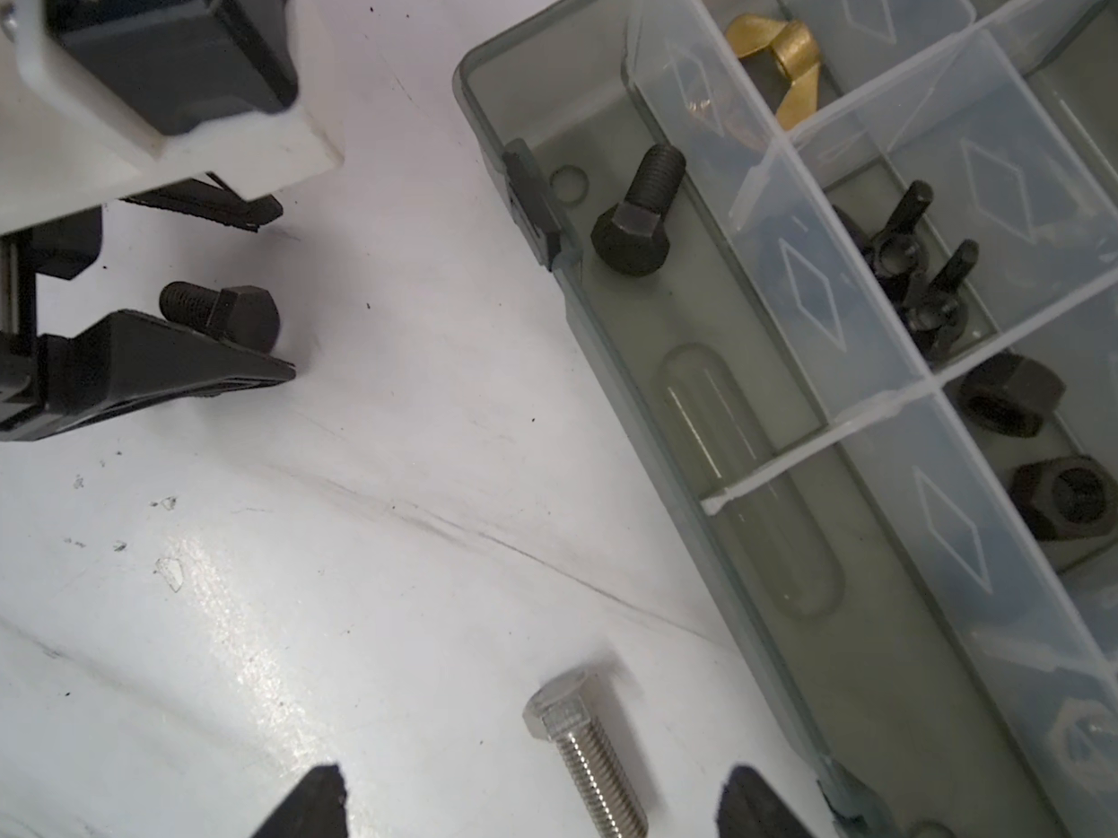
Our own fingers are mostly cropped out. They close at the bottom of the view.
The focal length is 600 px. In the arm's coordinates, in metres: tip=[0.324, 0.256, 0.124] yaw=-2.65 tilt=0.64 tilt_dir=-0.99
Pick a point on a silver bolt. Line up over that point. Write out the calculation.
Silver bolt: pixel (587, 770)
Spot straight below the gripper: (555, 707)
Offset right in the picture ≈ 0.010 m
Offset up in the picture ≈ -0.018 m
Picture right, in the arm's axes = (cos(yaw), sin(yaw)) = (cos(-2.65), sin(-2.65)) = (-0.882, -0.472)
Picture up, in the arm's axes = (-sin(yaw), cos(yaw)) = (0.472, -0.882)
Move = offset right × picture right + offset up × picture up = 0.010 × (-0.882, -0.472) + (-0.018) × (0.472, -0.882) = (-0.017, 0.011) m
New position = tip + move = (0.324, 0.256) + (-0.017, 0.011) = (0.307, 0.267) m
Distance to move = √((-0.017)² + 0.011²) = 0.02025 m
Already lined up (within 0.02 m)? 0.02025 ≥ 0.02, so no
